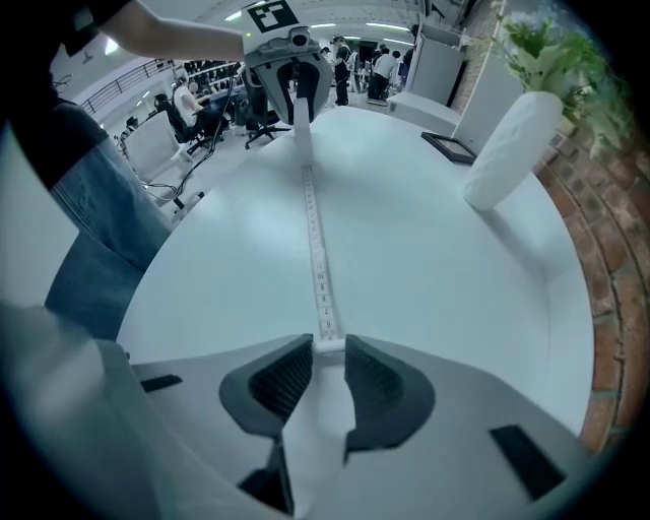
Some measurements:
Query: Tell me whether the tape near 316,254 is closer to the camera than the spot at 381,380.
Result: no
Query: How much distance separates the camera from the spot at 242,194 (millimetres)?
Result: Roughly 173 mm.
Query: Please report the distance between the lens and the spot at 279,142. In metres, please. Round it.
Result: About 0.24 m from the camera.
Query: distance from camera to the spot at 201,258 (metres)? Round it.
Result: 0.13 m, roughly.
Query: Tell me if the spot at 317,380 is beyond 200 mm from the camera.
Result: no
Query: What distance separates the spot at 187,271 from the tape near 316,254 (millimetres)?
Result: About 138 mm, straight-line.
